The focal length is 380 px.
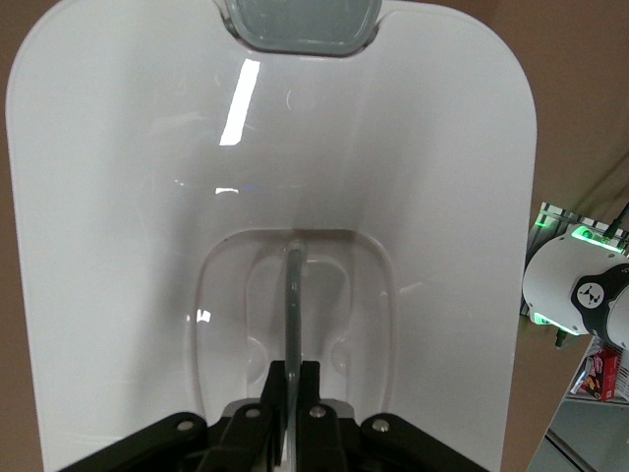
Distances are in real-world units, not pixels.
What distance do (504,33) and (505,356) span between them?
46.0 centimetres

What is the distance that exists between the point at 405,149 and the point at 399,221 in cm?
3.7

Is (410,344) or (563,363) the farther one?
(563,363)

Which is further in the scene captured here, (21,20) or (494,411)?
(21,20)

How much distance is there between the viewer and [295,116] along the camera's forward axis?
185 mm

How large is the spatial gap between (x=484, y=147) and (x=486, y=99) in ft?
0.07

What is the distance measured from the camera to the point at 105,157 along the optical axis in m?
0.17

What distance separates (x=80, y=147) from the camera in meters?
0.17

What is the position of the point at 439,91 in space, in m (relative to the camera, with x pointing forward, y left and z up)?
(0.184, -0.059, 0.072)

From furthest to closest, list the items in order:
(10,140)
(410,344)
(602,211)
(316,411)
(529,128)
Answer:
(602,211)
(410,344)
(529,128)
(10,140)
(316,411)

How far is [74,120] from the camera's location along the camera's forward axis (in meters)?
0.16

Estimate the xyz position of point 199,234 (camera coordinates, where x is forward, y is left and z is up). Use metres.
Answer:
(0.196, 0.061, 0.003)

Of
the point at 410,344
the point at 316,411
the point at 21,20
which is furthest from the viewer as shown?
the point at 21,20

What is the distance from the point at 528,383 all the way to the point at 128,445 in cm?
73.6

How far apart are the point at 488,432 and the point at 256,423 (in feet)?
0.53

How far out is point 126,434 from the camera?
7.36 inches

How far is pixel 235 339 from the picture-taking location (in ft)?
0.66

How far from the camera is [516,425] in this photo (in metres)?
0.70

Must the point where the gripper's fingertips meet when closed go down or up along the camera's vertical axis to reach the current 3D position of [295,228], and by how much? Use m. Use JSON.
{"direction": "up", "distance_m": 0.068}

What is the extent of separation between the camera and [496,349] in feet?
0.69

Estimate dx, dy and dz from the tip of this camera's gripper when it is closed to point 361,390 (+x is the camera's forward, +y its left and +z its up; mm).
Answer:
(45, -34, -21)

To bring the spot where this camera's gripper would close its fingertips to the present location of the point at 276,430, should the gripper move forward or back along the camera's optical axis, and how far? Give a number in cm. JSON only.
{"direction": "back", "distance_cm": 3.9}

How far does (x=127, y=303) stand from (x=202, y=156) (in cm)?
8.2

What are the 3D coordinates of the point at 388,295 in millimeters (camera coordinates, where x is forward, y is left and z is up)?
(209, -39, -30)

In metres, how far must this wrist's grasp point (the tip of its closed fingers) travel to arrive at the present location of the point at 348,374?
0.05

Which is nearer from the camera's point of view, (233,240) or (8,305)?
(233,240)

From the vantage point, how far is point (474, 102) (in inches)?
7.26
